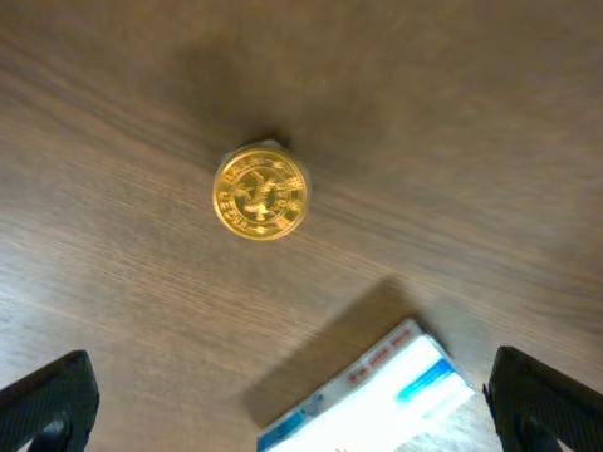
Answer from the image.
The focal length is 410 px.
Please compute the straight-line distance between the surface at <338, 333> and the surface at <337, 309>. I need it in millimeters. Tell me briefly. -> Measured in 3D, the distance from the surface at <338, 333> to the surface at <337, 309> is 16 millimeters.
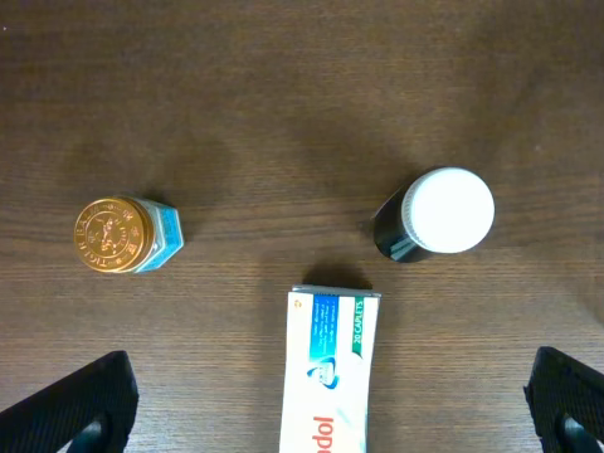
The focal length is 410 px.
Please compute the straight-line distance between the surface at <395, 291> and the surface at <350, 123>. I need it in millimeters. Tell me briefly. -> Measured in 3D, the distance from the surface at <395, 291> to the surface at <350, 123> is 107 millimeters.
